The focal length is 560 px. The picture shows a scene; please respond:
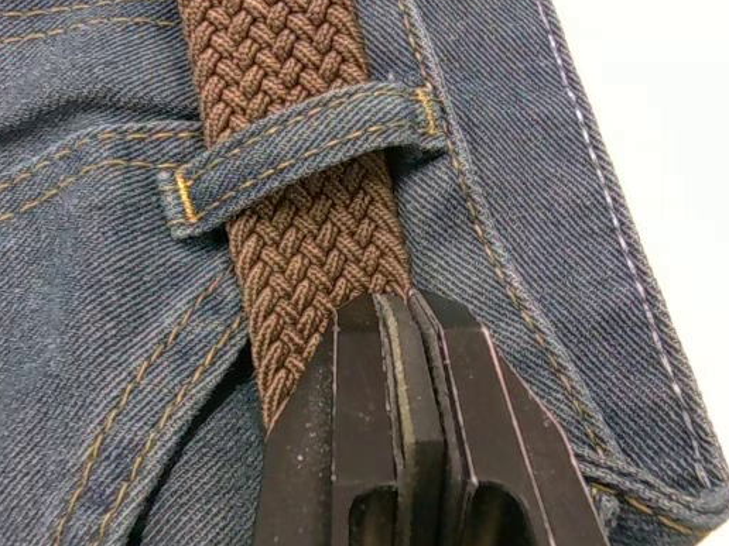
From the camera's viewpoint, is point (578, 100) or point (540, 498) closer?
point (540, 498)

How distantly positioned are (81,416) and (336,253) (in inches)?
1.89

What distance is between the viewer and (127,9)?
0.110 m

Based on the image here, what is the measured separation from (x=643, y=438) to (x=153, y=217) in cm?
9.2

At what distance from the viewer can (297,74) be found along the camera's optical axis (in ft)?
0.321

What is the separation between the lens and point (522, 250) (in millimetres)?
98

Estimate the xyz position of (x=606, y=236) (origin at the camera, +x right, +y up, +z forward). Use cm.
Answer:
(4.5, 0.7, 10.1)

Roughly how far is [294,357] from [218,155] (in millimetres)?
37

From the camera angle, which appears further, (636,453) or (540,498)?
(636,453)

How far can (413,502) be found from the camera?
60 millimetres

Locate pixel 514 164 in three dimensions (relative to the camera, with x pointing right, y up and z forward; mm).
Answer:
(28, 21, 105)

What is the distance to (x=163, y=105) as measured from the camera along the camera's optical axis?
105 millimetres

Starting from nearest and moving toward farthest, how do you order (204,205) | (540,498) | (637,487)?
(540,498), (637,487), (204,205)

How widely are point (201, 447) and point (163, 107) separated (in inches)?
2.46

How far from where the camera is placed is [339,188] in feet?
0.314

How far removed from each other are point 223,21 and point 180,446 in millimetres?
72

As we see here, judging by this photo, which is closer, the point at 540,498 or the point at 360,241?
the point at 540,498

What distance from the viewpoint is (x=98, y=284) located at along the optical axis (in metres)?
0.095

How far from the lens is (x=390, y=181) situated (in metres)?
0.100

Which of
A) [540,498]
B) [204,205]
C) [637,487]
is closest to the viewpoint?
[540,498]

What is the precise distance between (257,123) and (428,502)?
0.215 ft

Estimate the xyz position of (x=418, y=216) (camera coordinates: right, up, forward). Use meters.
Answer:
(0.010, 0.010, 0.099)

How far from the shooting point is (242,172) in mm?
94
